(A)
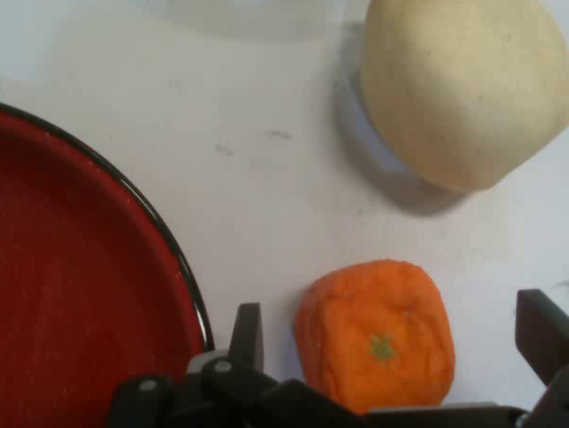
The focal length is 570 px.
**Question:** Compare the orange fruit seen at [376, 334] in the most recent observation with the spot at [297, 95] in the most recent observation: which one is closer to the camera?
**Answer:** Between the orange fruit seen at [376, 334] in the most recent observation and the spot at [297, 95] in the most recent observation, the one closer to the camera is the orange fruit seen at [376, 334] in the most recent observation.

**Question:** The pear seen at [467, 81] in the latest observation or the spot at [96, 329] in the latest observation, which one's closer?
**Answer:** In the depth comparison of the spot at [96, 329] in the latest observation and the pear seen at [467, 81] in the latest observation, the closer one is the pear seen at [467, 81] in the latest observation.

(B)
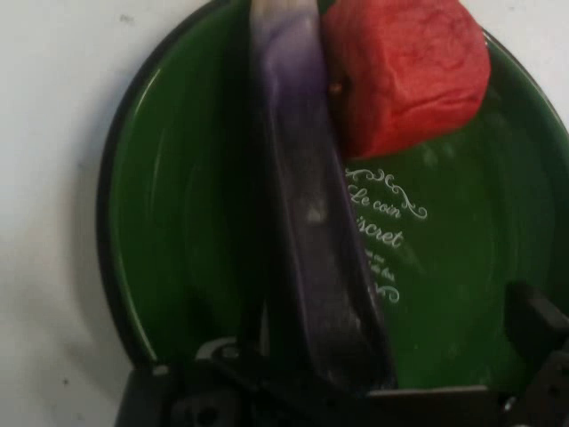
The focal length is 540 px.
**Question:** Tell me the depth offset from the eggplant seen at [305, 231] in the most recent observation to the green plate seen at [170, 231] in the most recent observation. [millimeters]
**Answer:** Measured from the camera, the green plate seen at [170, 231] in the most recent observation sits behind the eggplant seen at [305, 231] in the most recent observation by 36 millimeters.

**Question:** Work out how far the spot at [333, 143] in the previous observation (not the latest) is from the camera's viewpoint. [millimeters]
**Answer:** The distance from the camera to the spot at [333, 143] in the previous observation (not the latest) is 259 millimeters.

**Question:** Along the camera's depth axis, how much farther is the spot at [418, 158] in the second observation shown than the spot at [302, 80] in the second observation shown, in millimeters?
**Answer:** The additional distance from the camera to the spot at [418, 158] in the second observation shown, beyond the spot at [302, 80] in the second observation shown, is 67 millimeters.

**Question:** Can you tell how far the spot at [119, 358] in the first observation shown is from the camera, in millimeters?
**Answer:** Along the camera's viewing axis, the spot at [119, 358] in the first observation shown is 230 millimeters out.

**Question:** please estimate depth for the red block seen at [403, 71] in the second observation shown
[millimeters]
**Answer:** The camera depth at the red block seen at [403, 71] in the second observation shown is 204 millimeters.

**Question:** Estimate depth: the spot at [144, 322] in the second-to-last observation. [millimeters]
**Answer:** Seen from the camera, the spot at [144, 322] in the second-to-last observation lies at a depth of 228 millimeters.

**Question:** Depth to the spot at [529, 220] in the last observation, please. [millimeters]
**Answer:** Looking through the camera, the spot at [529, 220] in the last observation is about 281 millimeters away.

